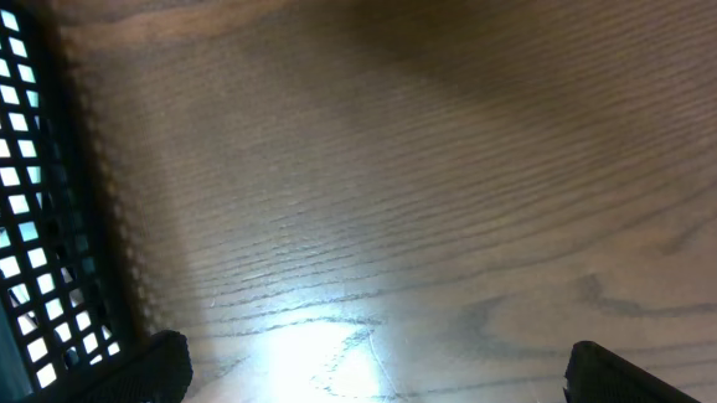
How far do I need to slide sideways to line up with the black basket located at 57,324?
left 14.3 cm
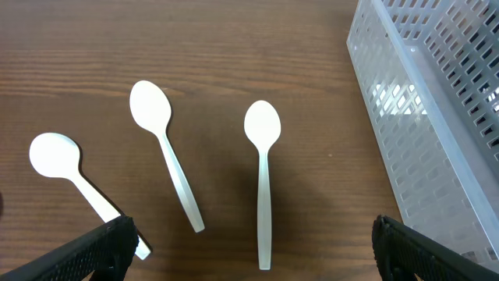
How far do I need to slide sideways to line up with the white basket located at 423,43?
right 23.2 cm
